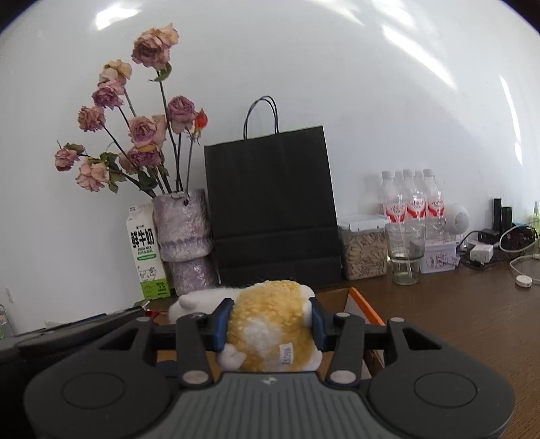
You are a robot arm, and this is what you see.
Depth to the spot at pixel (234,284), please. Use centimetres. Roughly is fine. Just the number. 54
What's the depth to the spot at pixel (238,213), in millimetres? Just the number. 514
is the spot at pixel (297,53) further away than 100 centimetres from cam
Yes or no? no
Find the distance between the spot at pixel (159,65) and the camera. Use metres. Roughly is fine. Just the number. 0.31
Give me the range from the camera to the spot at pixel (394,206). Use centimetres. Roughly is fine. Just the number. 53
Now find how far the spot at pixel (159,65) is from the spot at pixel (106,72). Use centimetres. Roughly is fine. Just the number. 16
